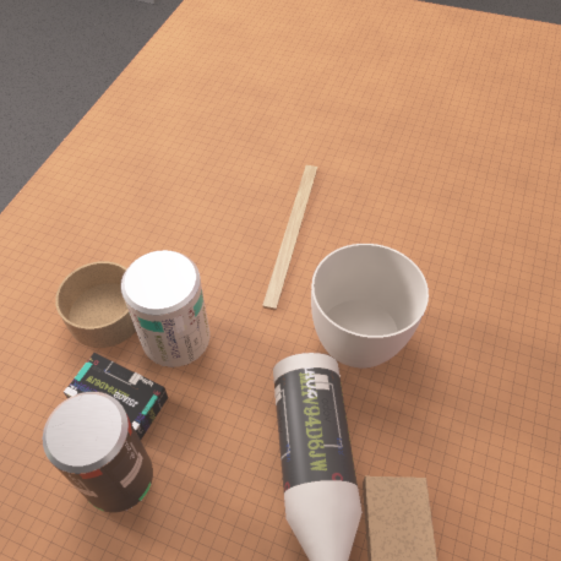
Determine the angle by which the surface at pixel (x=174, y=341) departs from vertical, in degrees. 0°
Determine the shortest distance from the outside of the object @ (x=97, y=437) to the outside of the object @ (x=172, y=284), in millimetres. 86 mm
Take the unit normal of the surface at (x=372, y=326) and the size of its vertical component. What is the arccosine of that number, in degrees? 0°
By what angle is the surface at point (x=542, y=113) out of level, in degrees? 0°
